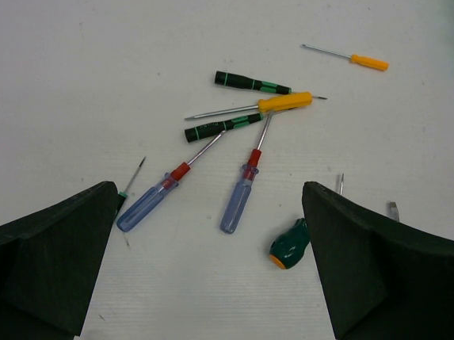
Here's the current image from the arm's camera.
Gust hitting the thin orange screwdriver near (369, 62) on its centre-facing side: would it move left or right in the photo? right
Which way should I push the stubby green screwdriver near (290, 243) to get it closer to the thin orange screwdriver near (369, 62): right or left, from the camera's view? right
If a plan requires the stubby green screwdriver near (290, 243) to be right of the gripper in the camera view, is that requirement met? yes
